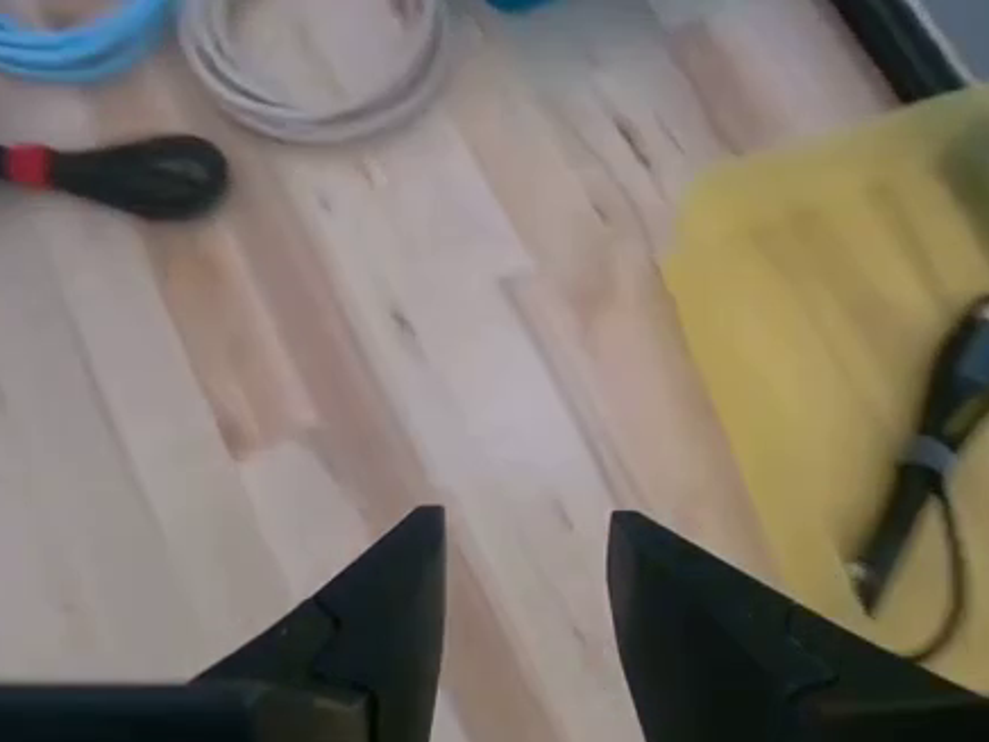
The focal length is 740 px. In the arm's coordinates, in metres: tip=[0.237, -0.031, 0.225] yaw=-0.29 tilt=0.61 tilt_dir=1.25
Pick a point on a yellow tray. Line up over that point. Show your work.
Yellow tray: pixel (849, 234)
Where the gripper would land: (469, 580)
Error right in the picture ≈ 0.199 m
Error up in the picture ≈ 0.178 m
Picture right, in the arm's axes = (cos(yaw), sin(yaw)) = (cos(-0.29), sin(-0.29)) = (0.958, -0.286)
Picture up, in the arm's axes = (-sin(yaw), cos(yaw)) = (0.286, 0.958)
Move = error right × picture right + error up × picture up = 0.199 × (0.958, -0.286) + 0.178 × (0.286, 0.958) = (0.242, 0.114) m
Goal = tip + move = (0.237, -0.031) + (0.242, 0.114) = (0.479, 0.083) m
Length of the move = √(0.242² + 0.114²) = 0.268 m
Lined up already (within 0.02 m)? 0.268 ≥ 0.02, so no
